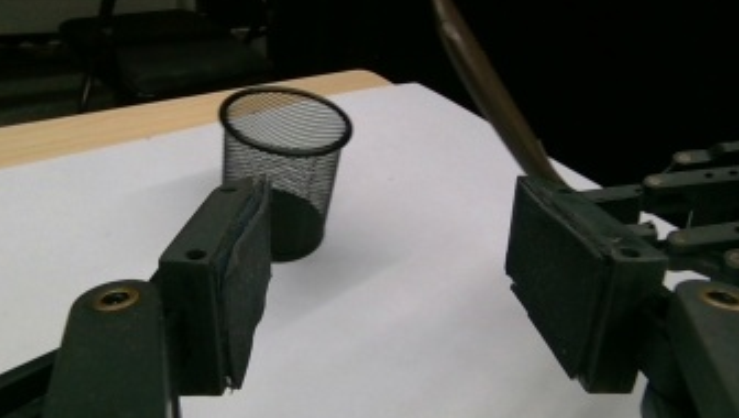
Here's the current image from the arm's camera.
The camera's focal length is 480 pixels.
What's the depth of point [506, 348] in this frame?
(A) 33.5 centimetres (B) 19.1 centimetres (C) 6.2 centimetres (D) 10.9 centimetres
A
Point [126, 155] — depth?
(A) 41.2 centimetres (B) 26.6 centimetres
A
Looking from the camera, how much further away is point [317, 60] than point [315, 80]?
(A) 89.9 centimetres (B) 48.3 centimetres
A
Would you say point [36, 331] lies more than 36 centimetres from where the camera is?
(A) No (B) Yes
A
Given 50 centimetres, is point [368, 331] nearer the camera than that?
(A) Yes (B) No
A
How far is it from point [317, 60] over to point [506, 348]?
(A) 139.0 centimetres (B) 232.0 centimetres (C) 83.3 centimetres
A
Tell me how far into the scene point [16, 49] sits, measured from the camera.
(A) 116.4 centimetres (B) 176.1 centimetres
B
